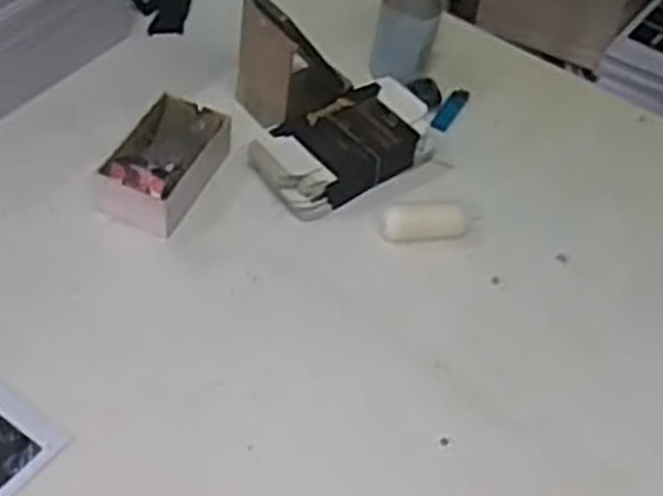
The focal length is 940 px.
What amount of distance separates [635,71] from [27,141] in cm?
138.8

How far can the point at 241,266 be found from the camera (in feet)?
3.432

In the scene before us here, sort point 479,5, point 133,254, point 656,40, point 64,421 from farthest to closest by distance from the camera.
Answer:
1. point 479,5
2. point 656,40
3. point 133,254
4. point 64,421

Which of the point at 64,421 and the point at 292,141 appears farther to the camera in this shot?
the point at 292,141

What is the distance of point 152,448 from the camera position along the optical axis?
88.5cm

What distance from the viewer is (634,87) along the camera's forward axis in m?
2.065

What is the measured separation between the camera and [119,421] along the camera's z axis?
898 millimetres

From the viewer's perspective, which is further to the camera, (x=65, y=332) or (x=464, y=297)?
(x=464, y=297)

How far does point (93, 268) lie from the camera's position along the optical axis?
1.007 m

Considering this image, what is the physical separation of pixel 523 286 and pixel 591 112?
1.138ft

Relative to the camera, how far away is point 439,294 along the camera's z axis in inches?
42.45

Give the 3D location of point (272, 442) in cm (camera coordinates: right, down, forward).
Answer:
(-5.8, 19.1, 91.1)

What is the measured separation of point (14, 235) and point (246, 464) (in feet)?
1.215

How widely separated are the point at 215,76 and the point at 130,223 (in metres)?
0.344

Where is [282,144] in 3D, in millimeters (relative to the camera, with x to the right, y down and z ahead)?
(-58, -121, 1098)

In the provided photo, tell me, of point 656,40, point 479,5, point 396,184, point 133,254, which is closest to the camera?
point 133,254

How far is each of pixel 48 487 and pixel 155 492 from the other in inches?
3.85

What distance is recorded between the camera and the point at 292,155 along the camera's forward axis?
1.092 m

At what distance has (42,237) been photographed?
3.359 ft

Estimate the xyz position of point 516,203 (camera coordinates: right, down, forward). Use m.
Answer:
(0.232, -0.056, 1.192)

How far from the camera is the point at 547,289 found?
1.099 m

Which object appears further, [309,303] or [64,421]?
[309,303]

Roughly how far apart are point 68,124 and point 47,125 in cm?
2.7
